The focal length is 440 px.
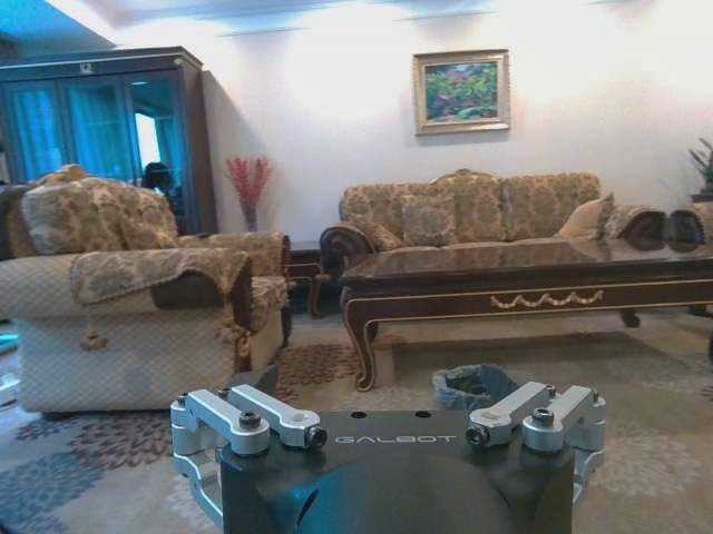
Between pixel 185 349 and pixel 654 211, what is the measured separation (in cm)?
288.5

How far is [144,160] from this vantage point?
138.93 inches

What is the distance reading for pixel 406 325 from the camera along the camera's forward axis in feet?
9.189

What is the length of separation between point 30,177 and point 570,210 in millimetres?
4298

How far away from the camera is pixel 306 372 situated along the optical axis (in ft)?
7.165

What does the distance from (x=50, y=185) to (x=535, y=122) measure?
349.0 centimetres

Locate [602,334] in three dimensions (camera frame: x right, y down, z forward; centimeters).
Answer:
(136.6, 34.3, 245.5)

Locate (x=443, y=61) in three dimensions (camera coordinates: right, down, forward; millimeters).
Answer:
(710, -1770, 3651)

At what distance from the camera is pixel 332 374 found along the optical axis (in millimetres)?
2132

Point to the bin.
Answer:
[474,387]

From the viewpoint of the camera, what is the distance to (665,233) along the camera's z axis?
2.888 m

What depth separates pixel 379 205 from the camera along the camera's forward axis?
355.2 cm

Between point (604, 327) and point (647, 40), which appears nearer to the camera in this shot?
point (604, 327)

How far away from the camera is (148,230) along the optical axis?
2089 mm

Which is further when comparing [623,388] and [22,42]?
[22,42]

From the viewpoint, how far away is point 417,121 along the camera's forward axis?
374.5 centimetres

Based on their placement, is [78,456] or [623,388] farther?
[623,388]

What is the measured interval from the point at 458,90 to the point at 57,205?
3121 mm
